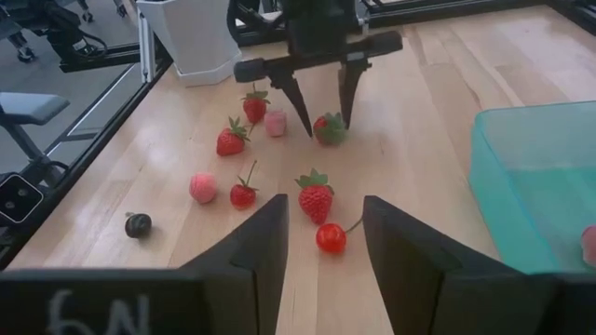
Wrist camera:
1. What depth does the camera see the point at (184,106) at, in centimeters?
49.6 cm.
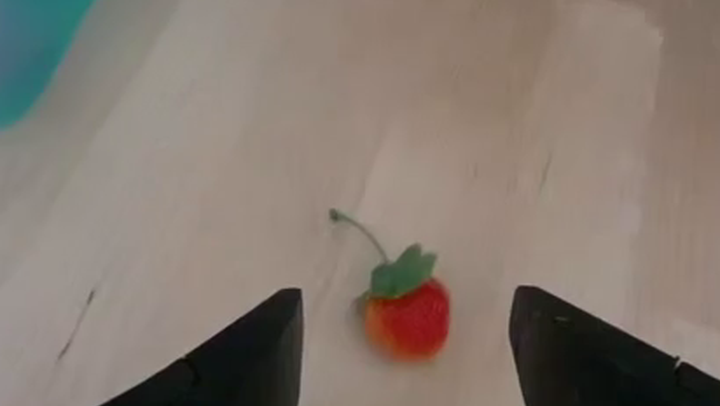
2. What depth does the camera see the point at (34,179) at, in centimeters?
17.7 cm.
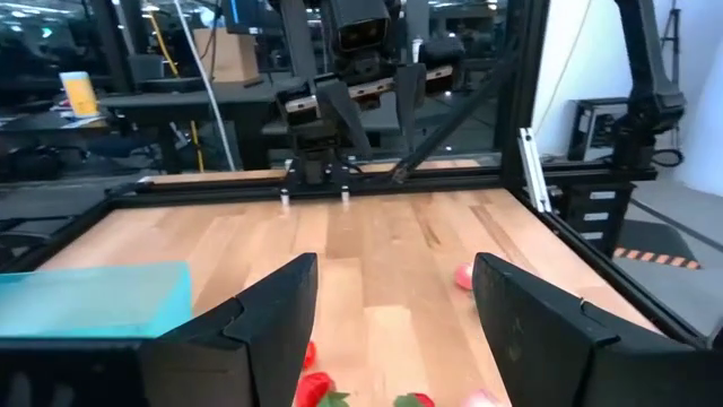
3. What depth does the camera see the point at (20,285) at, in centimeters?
36.3 cm.
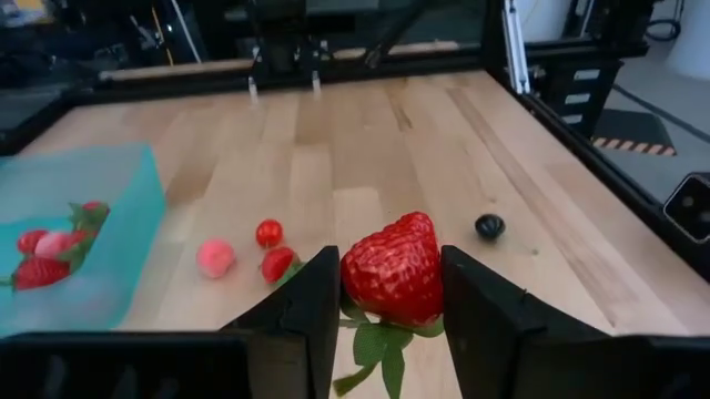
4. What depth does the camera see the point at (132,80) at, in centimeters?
65.9 cm.
